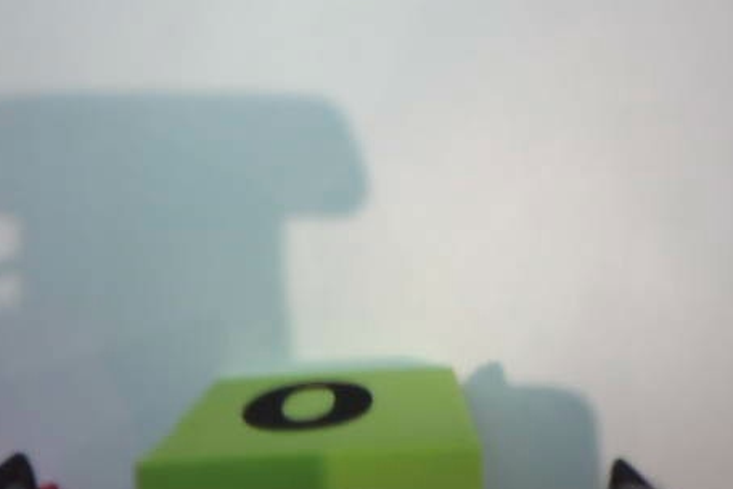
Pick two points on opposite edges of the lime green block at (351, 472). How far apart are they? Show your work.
Actual span ≈ 4.9 cm
Endpoints: (137, 472), (479, 472)
Span in the image = 479 - 137 = 342 px
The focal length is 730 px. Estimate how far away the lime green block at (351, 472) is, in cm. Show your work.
Distance = focal length × actual span / span in the image = 730 × 4.9 / 342 = 10.5 cm
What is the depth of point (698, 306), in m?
0.153
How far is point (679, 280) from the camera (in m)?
0.153
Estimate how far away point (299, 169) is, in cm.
15.4
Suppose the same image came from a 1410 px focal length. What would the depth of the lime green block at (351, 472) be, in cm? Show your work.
Distance = focal length × actual span / span in the image = 1410 × 4.9 / 342 = 20.2 cm
